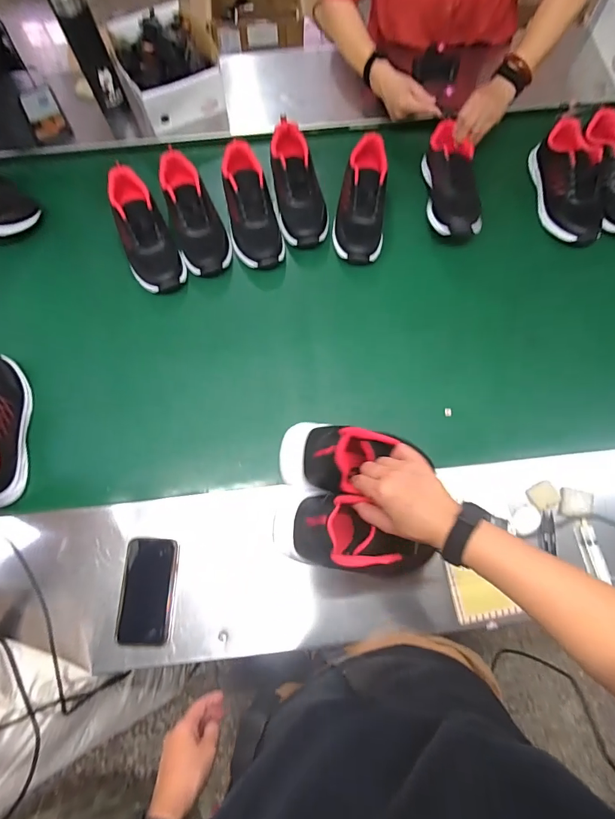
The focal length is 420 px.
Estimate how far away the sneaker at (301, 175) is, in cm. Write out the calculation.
Edge pixels: (285, 117), (308, 249)
Actual span across the line of sight: about 27.4 cm
Span in pixels = sqrt((308 - 285)^2 + (249 - 117)^2) = 134 px
Depth = focal length * actual span / span in pixels = 420 * 27.4 / 134 = 85.9 cm
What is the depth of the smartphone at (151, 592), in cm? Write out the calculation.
Edge pixels: (153, 538), (140, 647)
Actual span across the line of sight: about 16.6 cm
Span in pixels = sqrt((153 - 140)^2 + (647 - 538)^2) = 110 px
Depth = focal length * actual span / span in pixels = 420 * 16.6 / 110 = 63.4 cm
